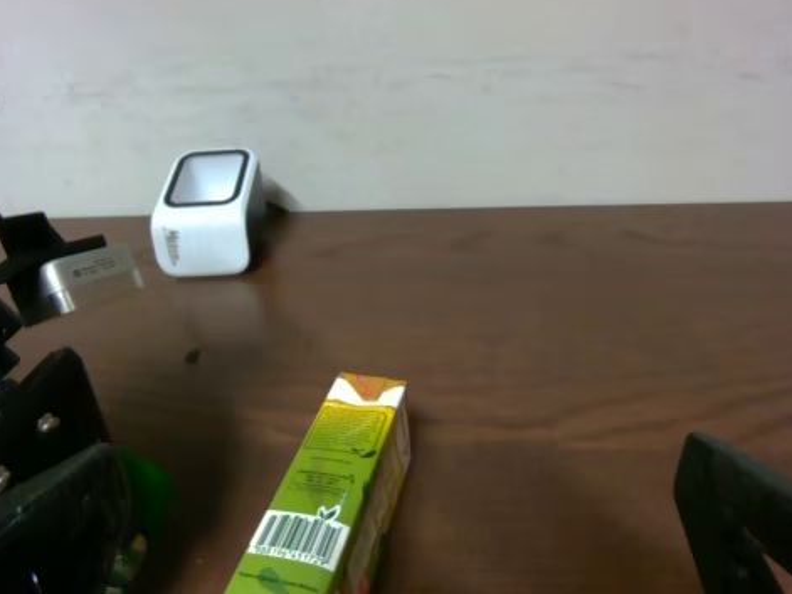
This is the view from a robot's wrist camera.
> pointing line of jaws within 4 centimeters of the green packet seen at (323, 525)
No
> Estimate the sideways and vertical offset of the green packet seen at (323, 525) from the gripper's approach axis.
Left by 2.6 centimeters, down by 9.8 centimeters
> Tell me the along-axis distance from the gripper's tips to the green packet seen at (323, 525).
8.0 centimeters
